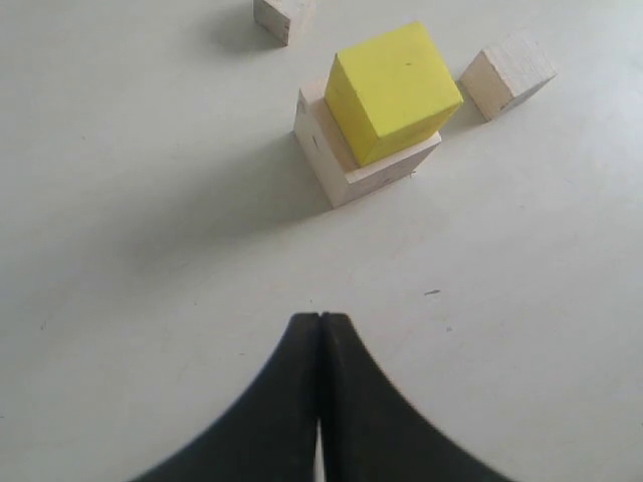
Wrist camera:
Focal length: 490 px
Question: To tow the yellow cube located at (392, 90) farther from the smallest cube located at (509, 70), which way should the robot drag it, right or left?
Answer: left

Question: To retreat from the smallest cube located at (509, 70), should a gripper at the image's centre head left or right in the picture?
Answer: left

